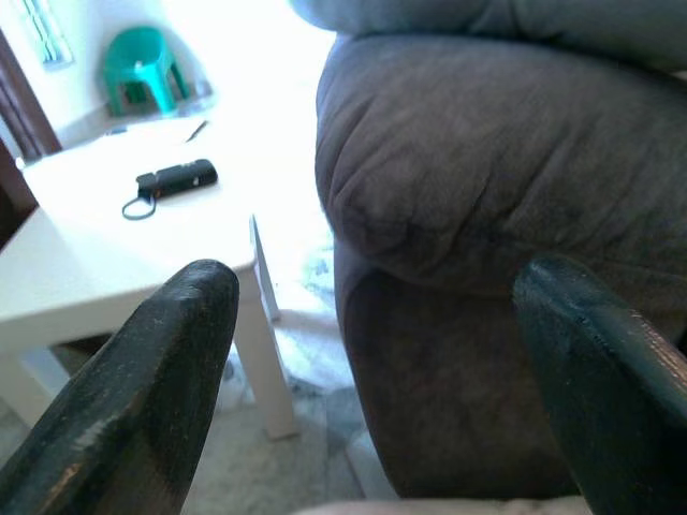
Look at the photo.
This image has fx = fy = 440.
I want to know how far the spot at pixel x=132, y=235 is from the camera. Roughly 0.576 meters from the viewpoint.
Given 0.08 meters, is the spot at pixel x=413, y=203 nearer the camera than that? No.
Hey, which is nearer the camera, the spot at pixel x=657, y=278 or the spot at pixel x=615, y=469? The spot at pixel x=615, y=469 is in front.
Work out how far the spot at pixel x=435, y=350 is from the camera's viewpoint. Close to 0.281 meters.
